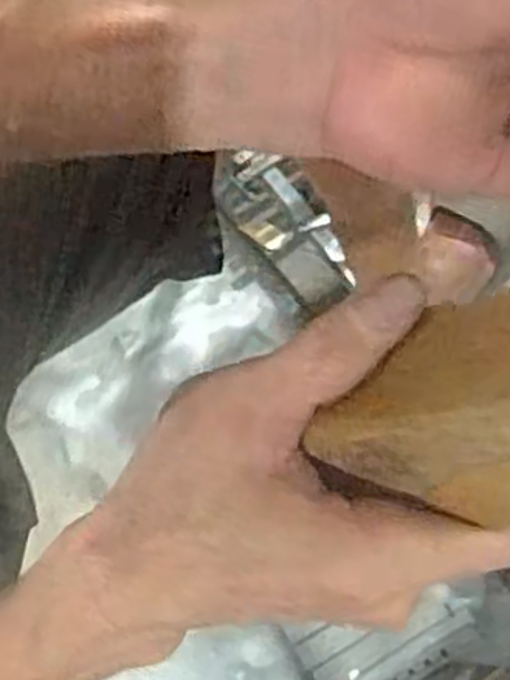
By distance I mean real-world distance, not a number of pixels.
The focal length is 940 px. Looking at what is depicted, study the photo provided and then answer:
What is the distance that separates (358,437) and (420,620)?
1.250 m

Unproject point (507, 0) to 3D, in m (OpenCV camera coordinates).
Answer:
(0.063, -0.083, 0.241)

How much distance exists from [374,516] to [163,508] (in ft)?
0.197

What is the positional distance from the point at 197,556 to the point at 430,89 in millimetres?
143

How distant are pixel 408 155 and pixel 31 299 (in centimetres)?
34.0

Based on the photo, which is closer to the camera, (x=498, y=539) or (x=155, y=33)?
(x=498, y=539)

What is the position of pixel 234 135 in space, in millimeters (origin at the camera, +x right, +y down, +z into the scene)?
(-5, -60, 295)

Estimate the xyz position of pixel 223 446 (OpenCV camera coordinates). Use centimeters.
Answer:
(-0.8, 3.0, 25.6)

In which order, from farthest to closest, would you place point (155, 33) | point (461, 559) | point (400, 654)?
point (400, 654), point (155, 33), point (461, 559)

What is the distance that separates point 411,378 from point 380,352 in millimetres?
14

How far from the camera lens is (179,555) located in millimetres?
263

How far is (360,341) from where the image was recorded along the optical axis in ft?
0.818

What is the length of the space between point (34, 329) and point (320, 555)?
1.166 feet

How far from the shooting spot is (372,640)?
1394 millimetres

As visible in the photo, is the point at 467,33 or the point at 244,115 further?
the point at 244,115

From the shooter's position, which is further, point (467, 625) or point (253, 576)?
point (467, 625)

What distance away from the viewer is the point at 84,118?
0.307m

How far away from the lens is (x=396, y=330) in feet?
0.828

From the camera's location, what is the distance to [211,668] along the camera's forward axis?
1.388 m

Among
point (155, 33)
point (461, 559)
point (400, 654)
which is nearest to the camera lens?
point (461, 559)

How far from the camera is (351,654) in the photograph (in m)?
1.385

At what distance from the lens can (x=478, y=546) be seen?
0.249 meters

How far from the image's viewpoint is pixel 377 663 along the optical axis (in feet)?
4.502
